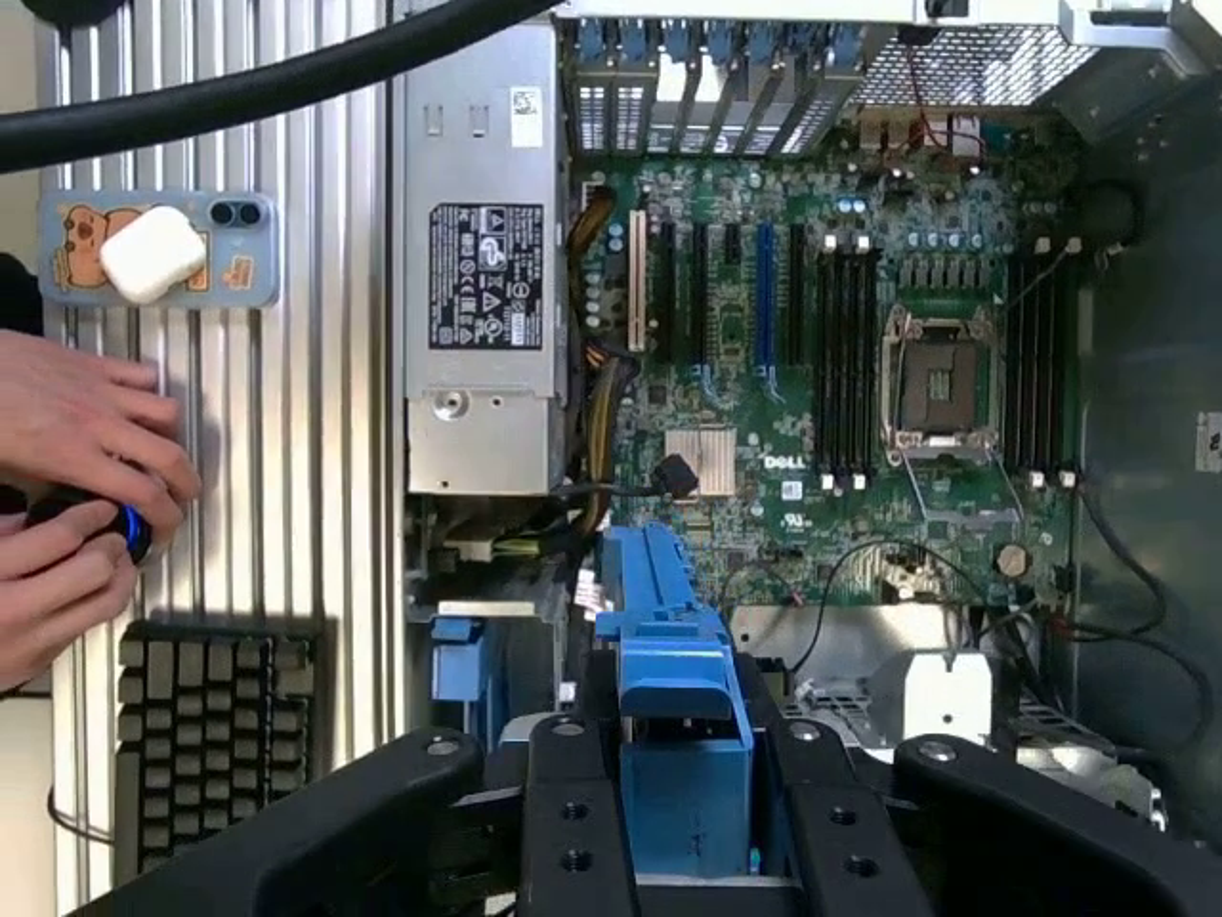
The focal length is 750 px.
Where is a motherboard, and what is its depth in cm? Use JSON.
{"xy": [846, 319], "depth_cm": 48.2}
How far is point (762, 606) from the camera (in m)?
0.501
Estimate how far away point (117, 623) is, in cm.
50.7
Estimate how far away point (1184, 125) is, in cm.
39.1
